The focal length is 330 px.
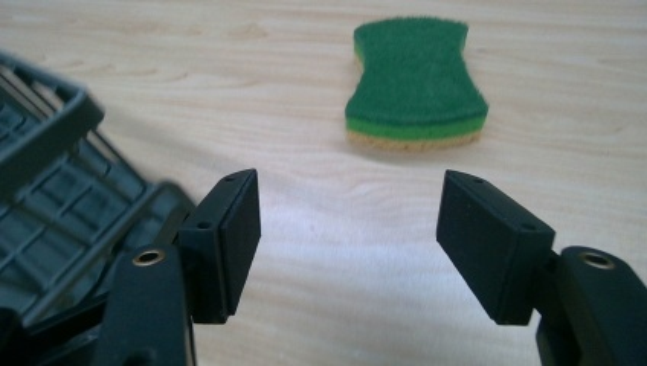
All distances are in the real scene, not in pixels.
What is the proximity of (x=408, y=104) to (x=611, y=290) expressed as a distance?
137mm

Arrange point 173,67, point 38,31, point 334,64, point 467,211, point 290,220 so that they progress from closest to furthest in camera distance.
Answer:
point 467,211
point 290,220
point 334,64
point 173,67
point 38,31

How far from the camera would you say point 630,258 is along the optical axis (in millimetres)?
148

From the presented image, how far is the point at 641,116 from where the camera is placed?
191mm

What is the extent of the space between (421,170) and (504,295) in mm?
119

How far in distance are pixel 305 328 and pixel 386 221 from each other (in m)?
0.066

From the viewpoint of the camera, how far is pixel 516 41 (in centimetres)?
24.2

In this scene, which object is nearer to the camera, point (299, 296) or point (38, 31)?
point (299, 296)

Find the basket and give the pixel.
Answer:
(54, 206)

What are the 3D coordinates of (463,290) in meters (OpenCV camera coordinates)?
(0.063, 0.049, 0.149)

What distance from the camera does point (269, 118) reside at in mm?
229

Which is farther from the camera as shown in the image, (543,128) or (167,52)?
(167,52)

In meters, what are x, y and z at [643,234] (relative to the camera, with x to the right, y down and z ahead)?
(0.149, 0.024, 0.153)

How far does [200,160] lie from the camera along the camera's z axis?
215mm

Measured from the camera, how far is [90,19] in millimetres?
352

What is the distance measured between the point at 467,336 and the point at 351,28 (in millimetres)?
242

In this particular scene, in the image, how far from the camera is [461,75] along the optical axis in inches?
7.39

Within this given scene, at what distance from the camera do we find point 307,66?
0.841 feet
